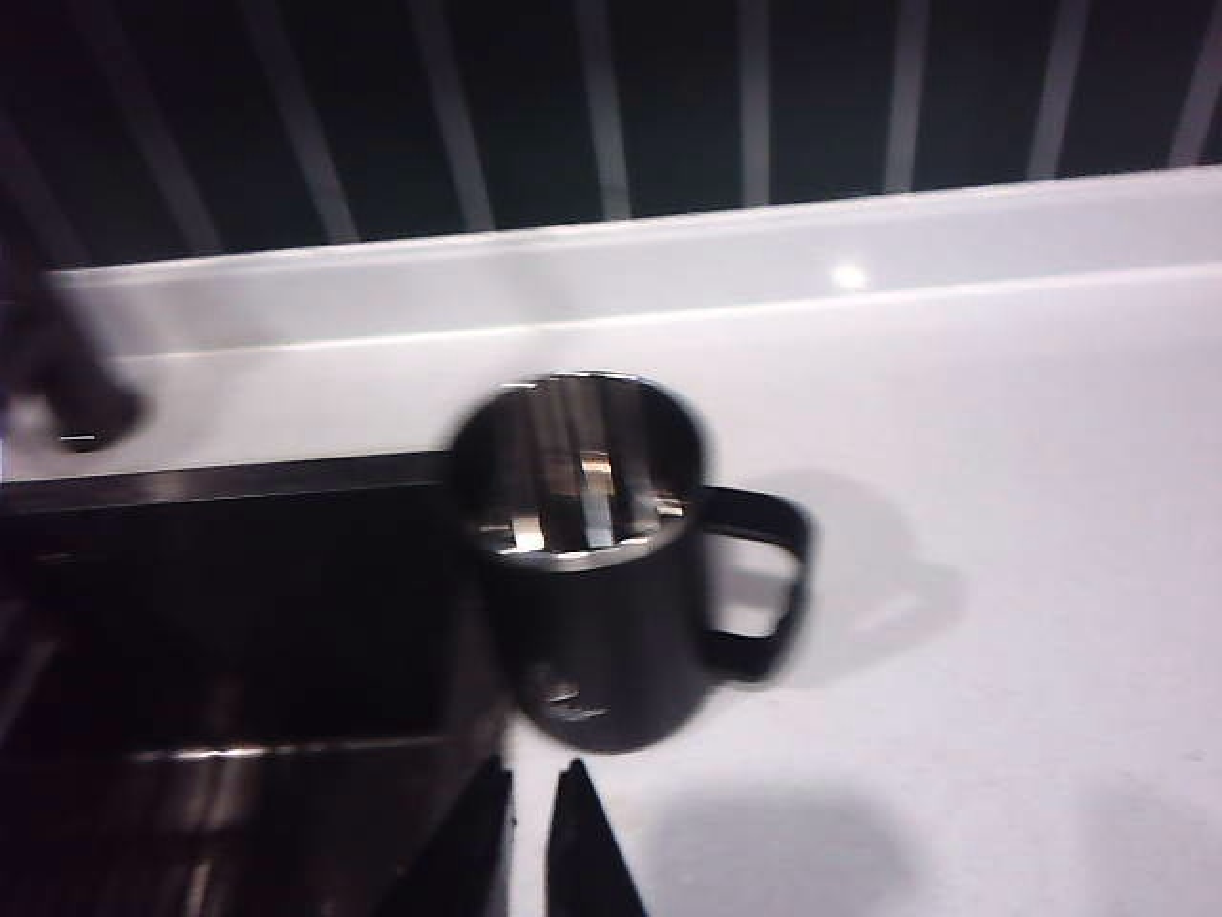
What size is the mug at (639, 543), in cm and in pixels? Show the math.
Real size ≈ 12.3 cm
Edges: (585, 374), (692, 708)
Size in the image = sqrt((692 - 585)^2 + (708 - 374)^2) = 351 px
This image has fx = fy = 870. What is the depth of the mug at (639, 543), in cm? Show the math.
Distance from the camera = focal length * real size / size in the image = 870 * 12.3 / 351 = 30.5 cm
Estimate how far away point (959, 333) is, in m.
0.48
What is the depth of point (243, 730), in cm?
50.2
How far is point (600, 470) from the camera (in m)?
0.31
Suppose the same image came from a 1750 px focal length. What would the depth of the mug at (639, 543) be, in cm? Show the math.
Distance from the camera = focal length * real size / size in the image = 1750 * 12.3 / 351 = 61.3 cm
